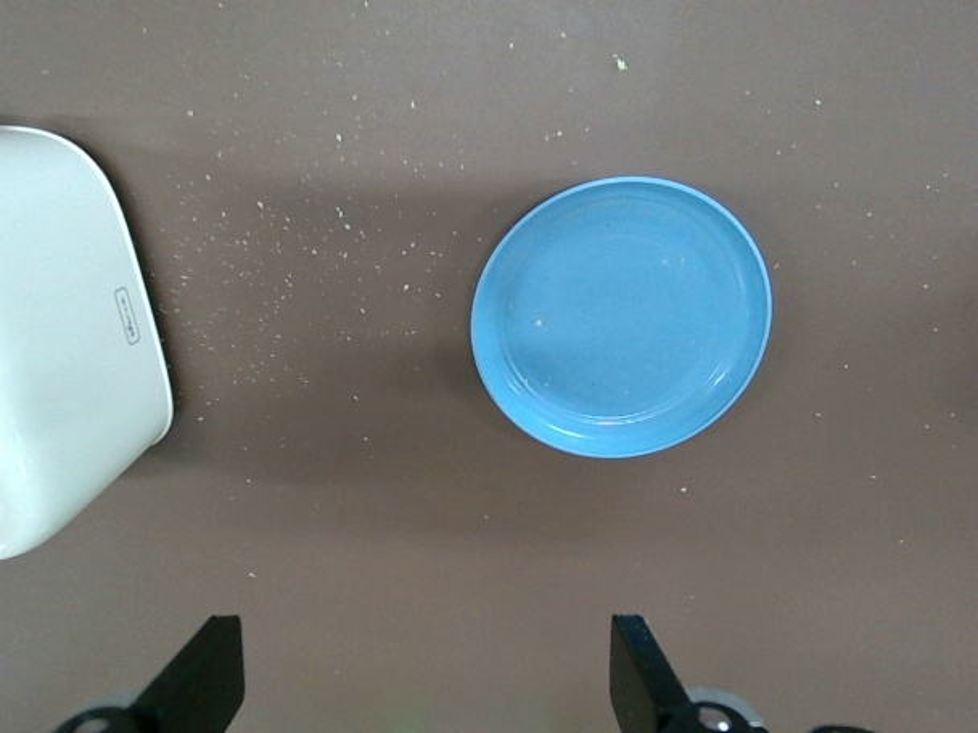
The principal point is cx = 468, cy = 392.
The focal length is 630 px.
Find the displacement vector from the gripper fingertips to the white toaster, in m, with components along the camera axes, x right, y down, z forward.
[-0.218, -0.057, 0.182]
